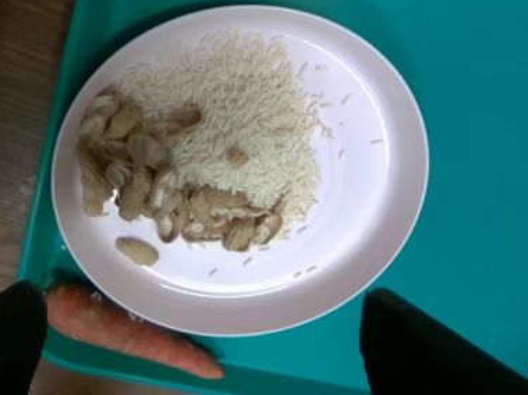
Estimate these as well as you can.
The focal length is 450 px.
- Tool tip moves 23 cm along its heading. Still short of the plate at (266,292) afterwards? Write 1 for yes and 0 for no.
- 0
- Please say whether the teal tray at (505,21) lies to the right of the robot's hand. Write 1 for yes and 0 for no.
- 1
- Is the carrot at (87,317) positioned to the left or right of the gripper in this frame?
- My answer: left.
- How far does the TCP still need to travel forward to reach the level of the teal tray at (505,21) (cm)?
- 15.1 cm or so.
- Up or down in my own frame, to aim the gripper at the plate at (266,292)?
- For pointing at the plate at (266,292), the required vertical shift in the end effector's frame is down.
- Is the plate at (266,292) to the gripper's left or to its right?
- Right, no doubt.
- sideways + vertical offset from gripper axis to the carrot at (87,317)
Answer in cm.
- The alignment correction needed for the carrot at (87,317) in the gripper frame is 6.7 cm left and 13.0 cm down.
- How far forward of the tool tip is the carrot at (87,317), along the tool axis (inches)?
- Around 4.6 in forward.
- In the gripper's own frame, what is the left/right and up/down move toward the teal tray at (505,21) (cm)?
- The gripper should go 14.6 cm right and 3.1 cm up.
